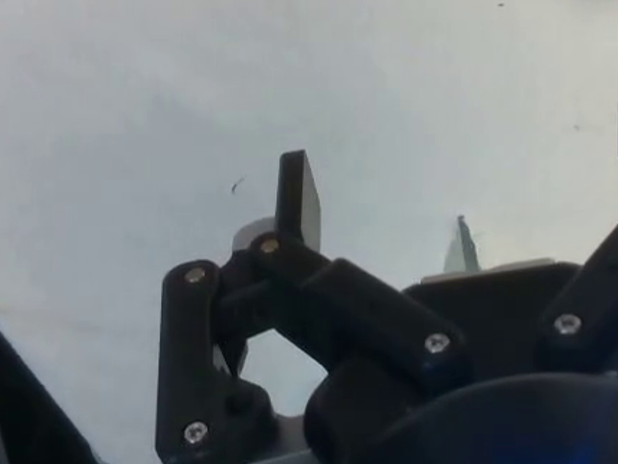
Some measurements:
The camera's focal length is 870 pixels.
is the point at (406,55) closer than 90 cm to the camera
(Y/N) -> Y.
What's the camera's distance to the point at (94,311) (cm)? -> 69.7 cm.
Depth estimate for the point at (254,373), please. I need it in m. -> 0.749 m.
